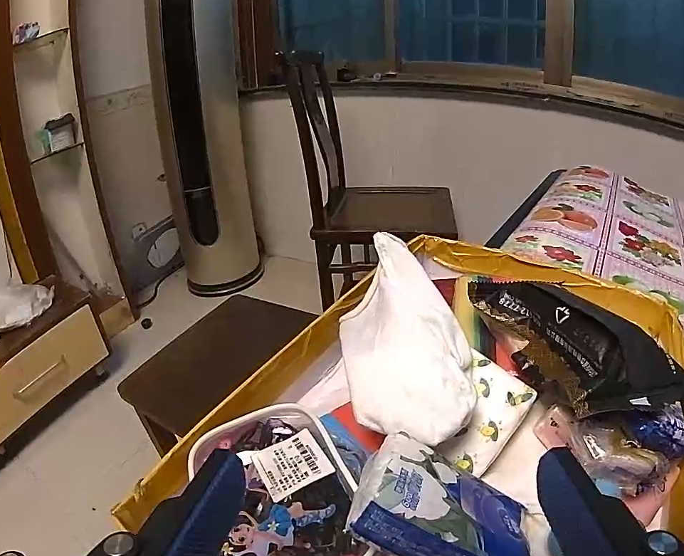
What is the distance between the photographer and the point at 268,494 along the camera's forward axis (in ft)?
0.525

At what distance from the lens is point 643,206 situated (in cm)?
55.4

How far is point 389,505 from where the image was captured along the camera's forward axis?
0.398ft

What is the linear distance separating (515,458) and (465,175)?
4.801 ft

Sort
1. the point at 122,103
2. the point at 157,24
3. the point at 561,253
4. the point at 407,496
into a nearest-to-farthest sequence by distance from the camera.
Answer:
the point at 407,496 < the point at 561,253 < the point at 157,24 < the point at 122,103

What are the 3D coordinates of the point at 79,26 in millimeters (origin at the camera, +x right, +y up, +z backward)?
(-1113, 1079, -1367)

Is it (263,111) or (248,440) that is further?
(263,111)

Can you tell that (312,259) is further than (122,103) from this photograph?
Yes

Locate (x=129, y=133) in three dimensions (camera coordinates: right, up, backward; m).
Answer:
(-0.971, 0.676, -1.757)

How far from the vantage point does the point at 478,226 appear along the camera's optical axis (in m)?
1.580

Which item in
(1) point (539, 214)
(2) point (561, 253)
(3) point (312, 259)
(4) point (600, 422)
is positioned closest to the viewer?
(4) point (600, 422)

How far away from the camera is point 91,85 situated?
1.525 meters

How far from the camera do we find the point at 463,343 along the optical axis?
206 mm

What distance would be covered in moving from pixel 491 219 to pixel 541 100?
480 millimetres

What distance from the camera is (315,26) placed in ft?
5.865

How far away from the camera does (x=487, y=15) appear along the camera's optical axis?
4.596 ft

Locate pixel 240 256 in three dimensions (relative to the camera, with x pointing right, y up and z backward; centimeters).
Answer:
(-46.5, 10.4, -198.4)

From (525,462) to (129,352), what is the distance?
5.750ft

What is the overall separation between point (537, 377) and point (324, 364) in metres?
0.132

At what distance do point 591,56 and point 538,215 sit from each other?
3.843 ft

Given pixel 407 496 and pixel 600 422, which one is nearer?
pixel 407 496

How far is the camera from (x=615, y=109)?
1125 millimetres

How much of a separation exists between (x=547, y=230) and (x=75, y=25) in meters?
1.808
